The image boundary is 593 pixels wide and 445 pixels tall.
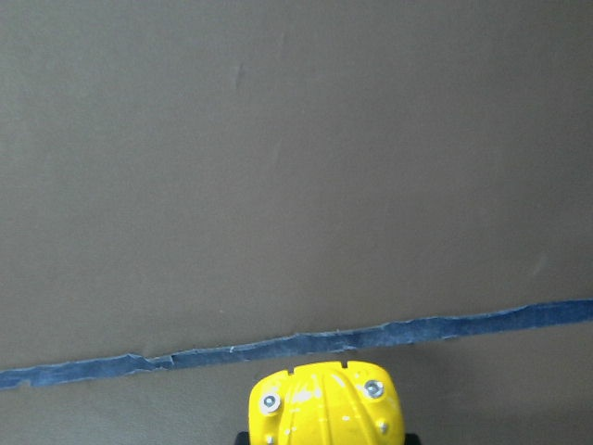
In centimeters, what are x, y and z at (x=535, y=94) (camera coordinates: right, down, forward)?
(8.5, -4.7, 15.3)

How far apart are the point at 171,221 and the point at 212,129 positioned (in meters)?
0.04

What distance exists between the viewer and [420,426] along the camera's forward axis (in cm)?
17.7

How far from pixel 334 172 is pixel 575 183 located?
0.09 metres

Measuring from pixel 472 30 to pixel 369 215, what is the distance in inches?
2.93

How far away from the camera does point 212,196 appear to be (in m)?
0.17

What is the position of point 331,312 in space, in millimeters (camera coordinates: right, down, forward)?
(14, 35, 173)

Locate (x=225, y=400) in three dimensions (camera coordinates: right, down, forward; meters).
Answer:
(-0.030, 0.075, 0.183)

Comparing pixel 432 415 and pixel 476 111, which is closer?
pixel 476 111

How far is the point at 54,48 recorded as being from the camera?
0.17 m

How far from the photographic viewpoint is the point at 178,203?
17.1cm

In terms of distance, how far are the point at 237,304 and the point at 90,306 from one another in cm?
6.3

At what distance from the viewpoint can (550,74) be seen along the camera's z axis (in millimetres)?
151

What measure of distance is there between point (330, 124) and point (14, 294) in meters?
0.15

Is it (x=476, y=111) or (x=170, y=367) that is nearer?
(x=476, y=111)

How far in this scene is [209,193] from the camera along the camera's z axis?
0.17m

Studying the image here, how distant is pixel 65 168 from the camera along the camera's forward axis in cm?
17.3

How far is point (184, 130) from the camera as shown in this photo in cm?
16.6

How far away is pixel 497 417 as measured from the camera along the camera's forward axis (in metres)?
0.17

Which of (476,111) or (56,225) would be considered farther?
(56,225)

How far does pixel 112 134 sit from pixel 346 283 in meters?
0.11
